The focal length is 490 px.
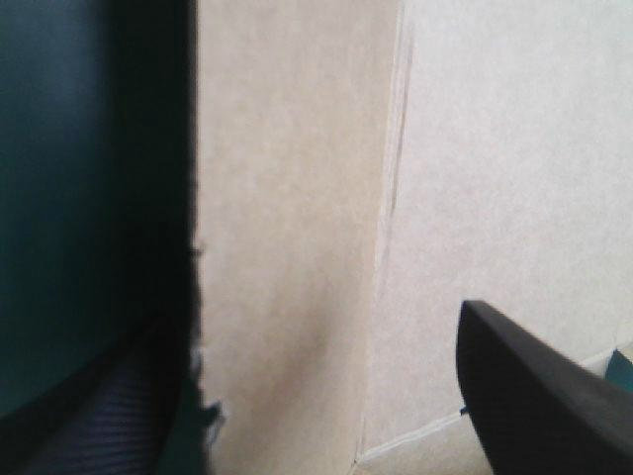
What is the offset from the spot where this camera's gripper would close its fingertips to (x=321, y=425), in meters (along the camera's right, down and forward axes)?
(0.001, 0.032, 0.028)

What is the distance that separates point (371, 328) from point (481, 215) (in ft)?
0.213

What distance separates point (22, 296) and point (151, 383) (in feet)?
0.156

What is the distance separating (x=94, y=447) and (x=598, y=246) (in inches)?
9.88

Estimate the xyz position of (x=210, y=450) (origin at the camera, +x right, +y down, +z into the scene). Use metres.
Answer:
(-0.019, 0.044, 0.092)

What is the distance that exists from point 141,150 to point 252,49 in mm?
54

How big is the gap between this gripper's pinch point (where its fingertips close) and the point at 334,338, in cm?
2.9

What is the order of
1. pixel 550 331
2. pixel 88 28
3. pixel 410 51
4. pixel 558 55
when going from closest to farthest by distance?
pixel 88 28 < pixel 410 51 < pixel 558 55 < pixel 550 331

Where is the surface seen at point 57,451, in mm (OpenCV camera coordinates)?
(-34, 32, 66)

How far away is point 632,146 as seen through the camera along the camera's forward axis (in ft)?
0.788

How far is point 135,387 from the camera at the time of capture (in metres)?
0.094

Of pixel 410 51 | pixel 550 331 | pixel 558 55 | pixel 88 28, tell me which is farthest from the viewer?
pixel 550 331

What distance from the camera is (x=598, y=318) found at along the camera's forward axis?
0.273 m

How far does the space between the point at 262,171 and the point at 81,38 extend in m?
0.060

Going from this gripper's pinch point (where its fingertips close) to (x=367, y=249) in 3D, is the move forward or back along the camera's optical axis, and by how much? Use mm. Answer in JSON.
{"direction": "forward", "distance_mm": 48}

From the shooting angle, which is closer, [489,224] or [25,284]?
[25,284]

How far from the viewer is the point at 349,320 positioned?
0.160m

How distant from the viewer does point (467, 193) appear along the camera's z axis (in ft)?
0.637

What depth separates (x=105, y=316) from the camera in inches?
5.31

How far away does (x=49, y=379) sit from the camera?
0.133 meters

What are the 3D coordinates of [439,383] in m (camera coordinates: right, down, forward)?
(0.057, 0.076, 0.220)

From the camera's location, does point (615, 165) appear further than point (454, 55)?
Yes

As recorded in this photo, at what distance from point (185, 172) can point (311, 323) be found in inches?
2.09

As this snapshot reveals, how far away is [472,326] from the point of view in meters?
0.107

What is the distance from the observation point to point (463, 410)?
0.762ft

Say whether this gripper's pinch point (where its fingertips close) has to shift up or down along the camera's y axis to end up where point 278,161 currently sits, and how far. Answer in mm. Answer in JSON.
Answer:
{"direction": "up", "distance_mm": 42}

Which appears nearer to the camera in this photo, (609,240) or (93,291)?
(93,291)
